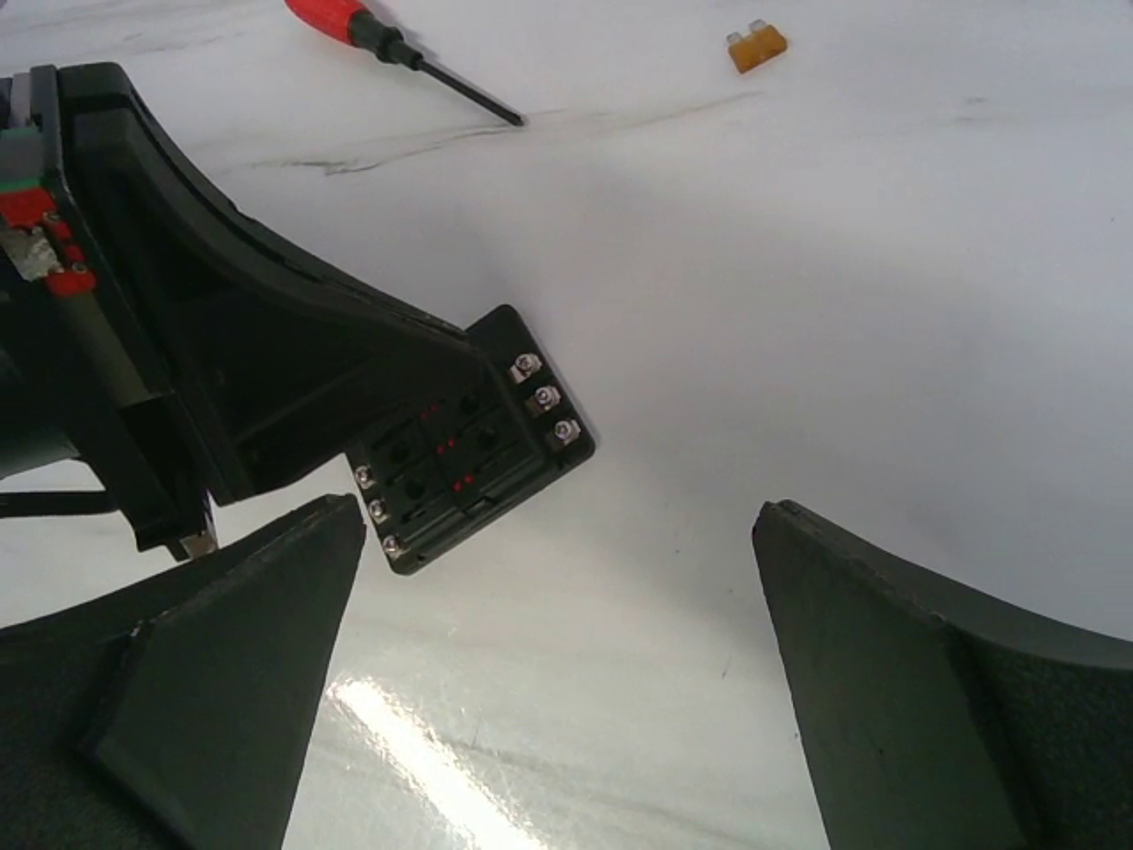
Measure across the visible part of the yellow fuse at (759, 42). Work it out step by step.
True span ≈ 1.9 cm
Edge pixels: (731, 56), (779, 33)
Span in pixels = sqrt((779 - 731)^2 + (56 - 33)^2) = 53 px
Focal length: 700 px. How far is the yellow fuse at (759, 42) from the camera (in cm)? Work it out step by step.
Distance from the camera = focal length * true span / span in pixels = 700 * 1.9 / 53 = 25.1 cm
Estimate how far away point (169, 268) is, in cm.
14.7
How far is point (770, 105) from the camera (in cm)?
25.4
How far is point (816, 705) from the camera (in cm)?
11.6
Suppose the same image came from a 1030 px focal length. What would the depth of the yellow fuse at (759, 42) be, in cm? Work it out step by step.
Distance from the camera = focal length * true span / span in pixels = 1030 * 1.9 / 53 = 36.9 cm
